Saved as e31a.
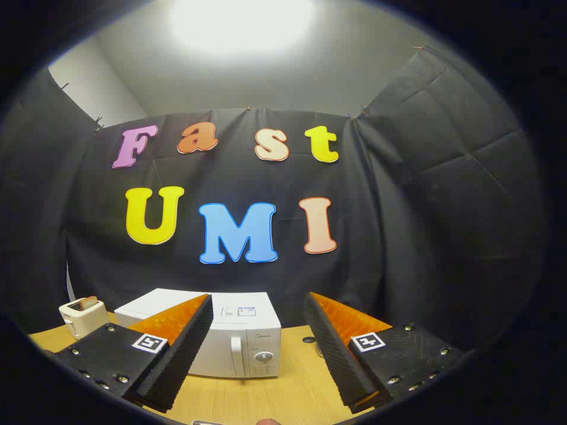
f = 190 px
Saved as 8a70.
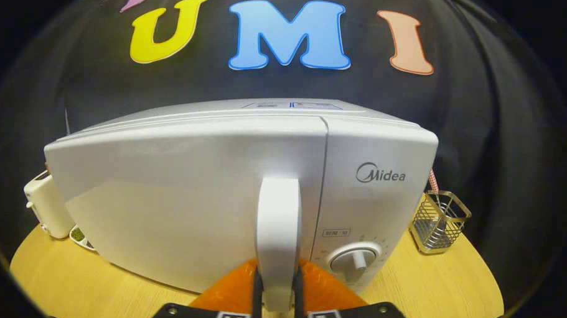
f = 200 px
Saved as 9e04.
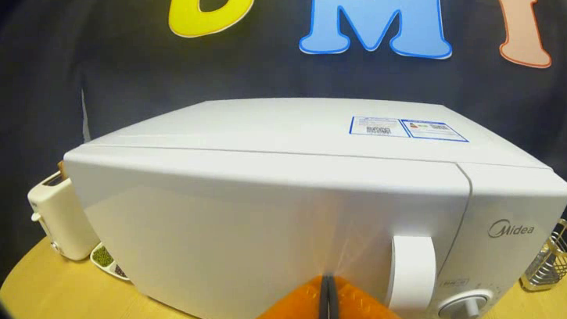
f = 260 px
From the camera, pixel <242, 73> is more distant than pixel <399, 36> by 13.8cm.
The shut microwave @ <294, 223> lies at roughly 11.9cm from the camera.
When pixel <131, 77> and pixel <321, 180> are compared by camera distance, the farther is pixel <131, 77>.
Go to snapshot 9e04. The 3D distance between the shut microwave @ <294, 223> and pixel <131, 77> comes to 82.8cm.
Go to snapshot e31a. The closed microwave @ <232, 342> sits 29.2cm from the camera.
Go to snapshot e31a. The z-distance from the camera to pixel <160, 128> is 90.3cm.
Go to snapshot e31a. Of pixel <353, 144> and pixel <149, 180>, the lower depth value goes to pixel <149, 180>.
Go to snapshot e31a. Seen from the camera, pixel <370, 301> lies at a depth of 74.2cm.
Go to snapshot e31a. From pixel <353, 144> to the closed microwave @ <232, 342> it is 116.3cm.
